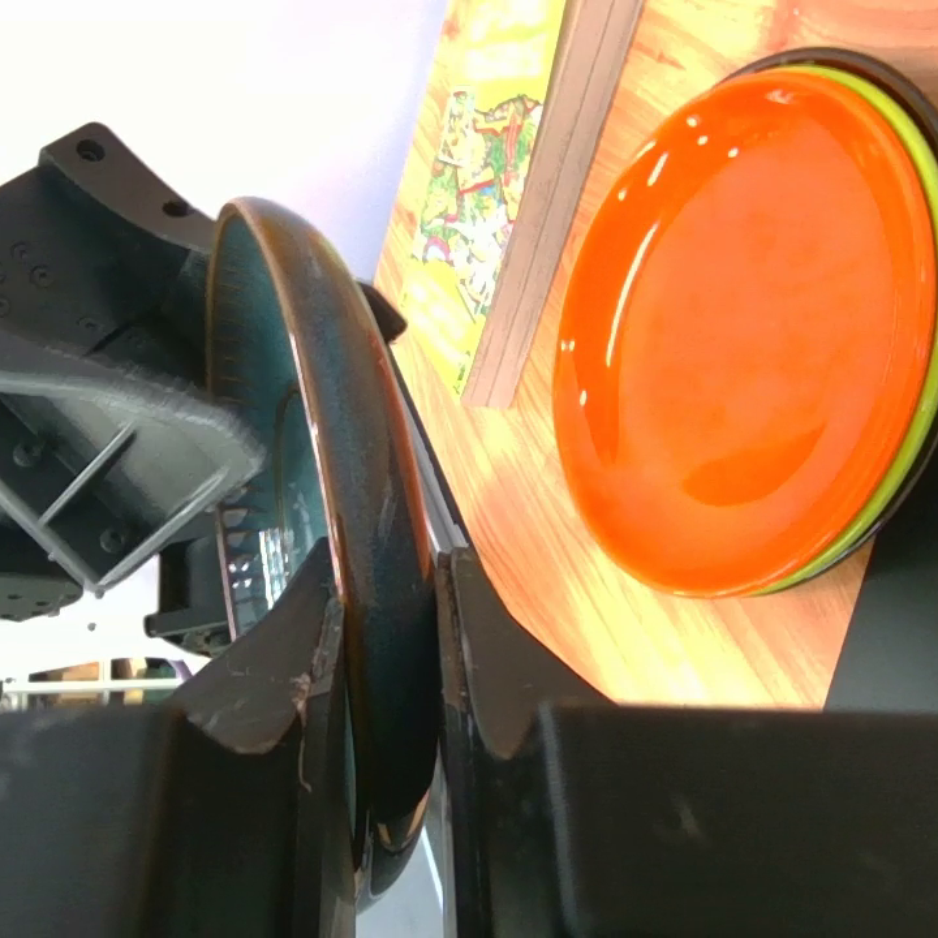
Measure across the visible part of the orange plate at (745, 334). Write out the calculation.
Actual span ≈ 14.1 cm
Opposite edges: (688, 593), (803, 74)
Apparent span = sqrt((803 - 688)^2 + (593 - 74)^2) = 532 px
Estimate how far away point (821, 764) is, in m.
0.033
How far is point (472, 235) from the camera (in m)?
0.417
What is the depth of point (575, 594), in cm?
36.0
